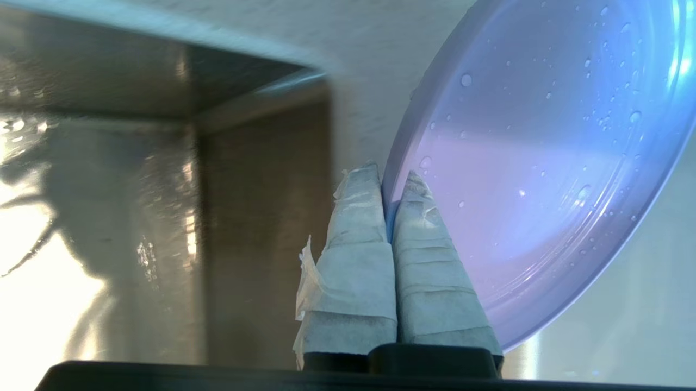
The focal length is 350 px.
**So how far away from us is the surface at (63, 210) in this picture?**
Close to 30.6 cm.

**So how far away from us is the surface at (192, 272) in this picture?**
Close to 38.2 cm.

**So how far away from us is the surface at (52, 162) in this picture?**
Close to 29.8 cm.

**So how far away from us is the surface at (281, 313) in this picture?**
Close to 27.4 cm.

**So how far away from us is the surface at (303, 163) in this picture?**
Close to 23.2 cm.

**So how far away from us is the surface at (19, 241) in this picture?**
Close to 28.9 cm.

